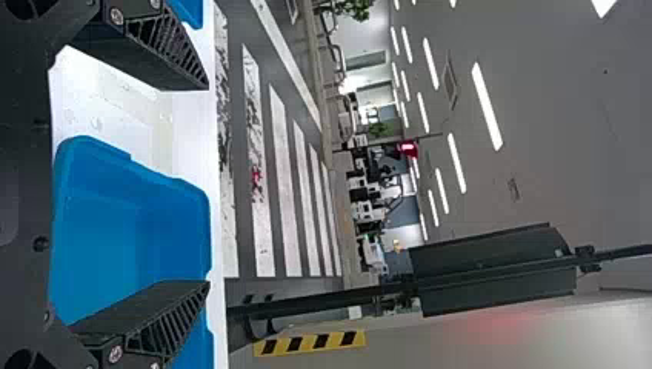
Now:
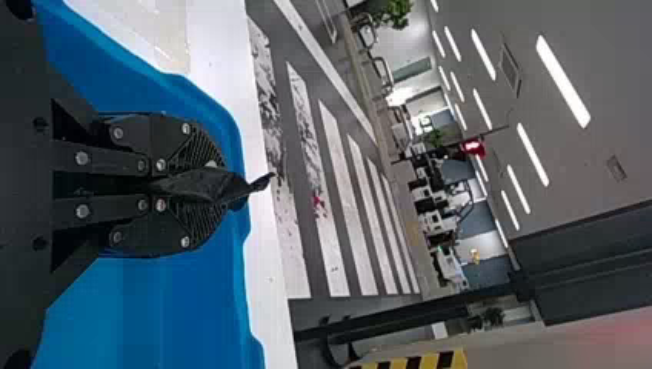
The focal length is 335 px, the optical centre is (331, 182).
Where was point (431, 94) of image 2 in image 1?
[381, 87]
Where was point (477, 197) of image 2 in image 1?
[407, 191]
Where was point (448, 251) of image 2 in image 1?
[373, 239]
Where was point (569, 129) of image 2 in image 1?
[486, 149]
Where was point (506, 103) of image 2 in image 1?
[443, 113]
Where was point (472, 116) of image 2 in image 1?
[414, 116]
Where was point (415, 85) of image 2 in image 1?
[368, 76]
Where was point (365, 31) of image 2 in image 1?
[326, 15]
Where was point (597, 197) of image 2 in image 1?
[498, 209]
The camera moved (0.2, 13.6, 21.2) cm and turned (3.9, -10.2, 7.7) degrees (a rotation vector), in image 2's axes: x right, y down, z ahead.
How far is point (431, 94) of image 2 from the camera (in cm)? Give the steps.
Match in image 1: (381, 87)
Lens distortion: small
Without the rotation = (381, 87) rotated by (-3.9, 10.2, -7.7) degrees = (430, 98)
Parallax in y = 98 − 94 = 4 px, too small to triangulate
Depth ≈ 820.0 cm
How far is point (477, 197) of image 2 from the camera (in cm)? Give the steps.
Match in image 1: (407, 191)
Lens distortion: small
Without the rotation = (407, 191) rotated by (-3.9, 10.2, -7.7) degrees = (475, 200)
Parallax in y = 200 − 197 = 3 px, too small to triangulate
Depth ≈ 993.1 cm
